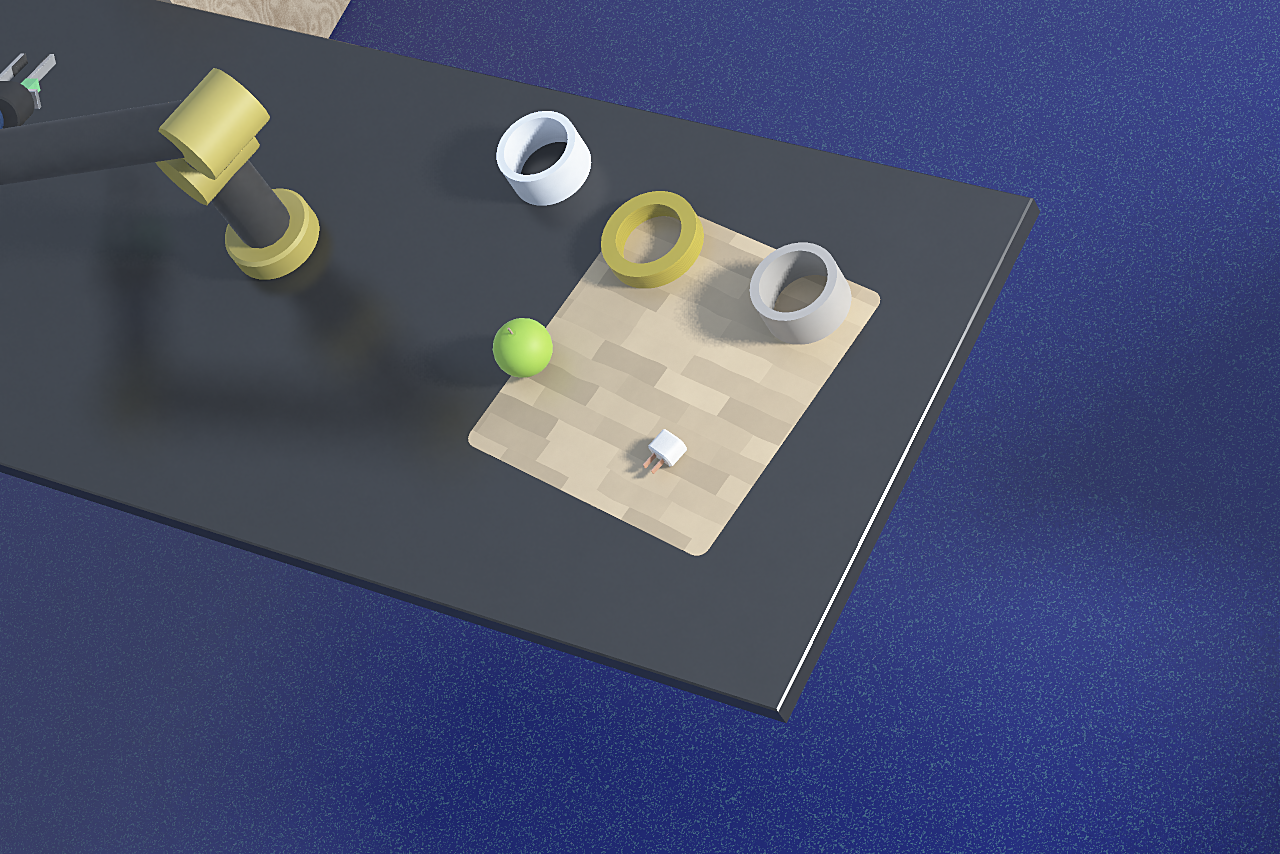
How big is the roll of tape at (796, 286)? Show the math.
True span ≈ 10.7 cm
Opposite edges: (775, 251), (826, 336)
Span in the image = √((826 - 775)² + (336 - 251)²) = 99 px
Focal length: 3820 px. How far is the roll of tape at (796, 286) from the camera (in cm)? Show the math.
Depth = focal length · true span / span in the image = 3820 · 10.7 / 99 = 412.9 cm
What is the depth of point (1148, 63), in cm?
502.0
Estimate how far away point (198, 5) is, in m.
5.314
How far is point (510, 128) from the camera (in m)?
4.234
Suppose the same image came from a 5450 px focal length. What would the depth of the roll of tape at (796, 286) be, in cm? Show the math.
Depth = focal length · true span / span in the image = 5450 · 10.7 / 99 = 589.0 cm
